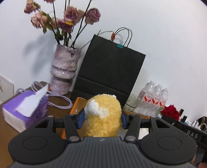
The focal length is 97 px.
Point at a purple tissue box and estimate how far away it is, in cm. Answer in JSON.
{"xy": [26, 109], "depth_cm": 16.9}
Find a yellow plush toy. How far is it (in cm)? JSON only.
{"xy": [103, 116], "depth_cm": 10.8}
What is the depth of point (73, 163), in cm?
3.6
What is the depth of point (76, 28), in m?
0.45
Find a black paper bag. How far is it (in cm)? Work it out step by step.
Location: (110, 72)
Opposite edges: (80, 66), (133, 87)
Apparent size = √((133 - 80)² + (87 - 66)²) = 57 px
Physical size ≈ 24.8 cm
Depth = focal length × physical size / apparent size = 97 × 24.8 / 57 = 42.2 cm
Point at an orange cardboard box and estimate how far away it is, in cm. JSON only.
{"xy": [75, 104], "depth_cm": 30.4}
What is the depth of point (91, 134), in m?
0.10
